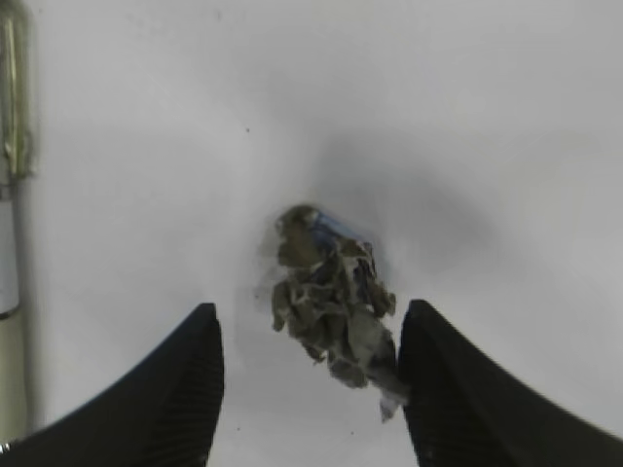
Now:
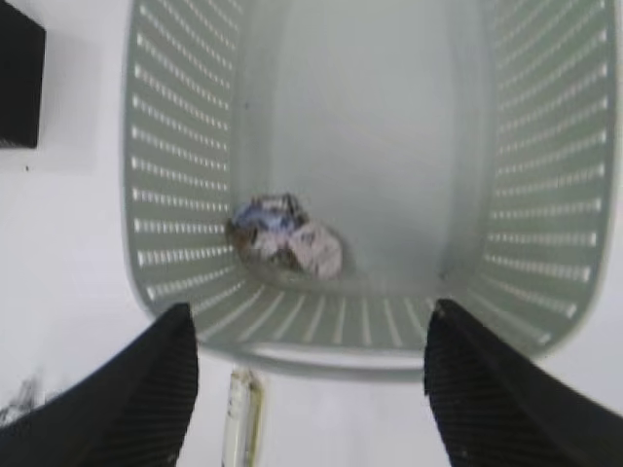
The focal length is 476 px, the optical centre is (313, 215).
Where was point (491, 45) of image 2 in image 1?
out of view
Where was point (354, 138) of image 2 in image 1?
out of view
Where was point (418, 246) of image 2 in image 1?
out of view
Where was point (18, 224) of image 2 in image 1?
out of view
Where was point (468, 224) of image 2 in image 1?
out of view
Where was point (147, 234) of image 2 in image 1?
out of view
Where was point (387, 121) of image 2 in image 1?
out of view
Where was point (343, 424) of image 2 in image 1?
[184, 65]
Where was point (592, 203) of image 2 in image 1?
out of view
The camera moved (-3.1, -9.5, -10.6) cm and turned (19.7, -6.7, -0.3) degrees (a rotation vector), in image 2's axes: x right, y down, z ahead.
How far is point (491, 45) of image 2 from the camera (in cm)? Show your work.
Match in image 1: out of view, so can't triangulate
Estimated depth ~ 23.1 cm
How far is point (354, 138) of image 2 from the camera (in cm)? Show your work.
Match in image 1: out of view, so can't triangulate
Estimated depth ~ 24.0 cm
